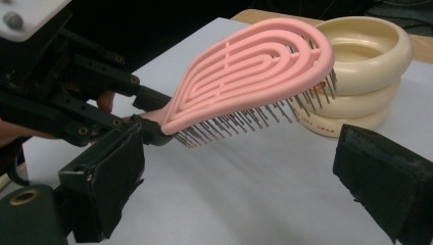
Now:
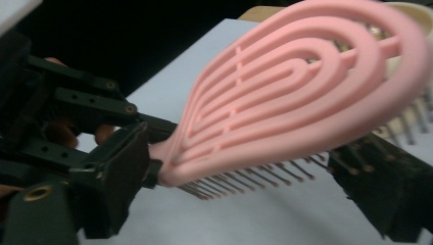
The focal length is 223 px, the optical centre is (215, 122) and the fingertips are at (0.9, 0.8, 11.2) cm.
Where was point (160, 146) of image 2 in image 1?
[157, 112]
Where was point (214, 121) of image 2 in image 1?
[207, 91]
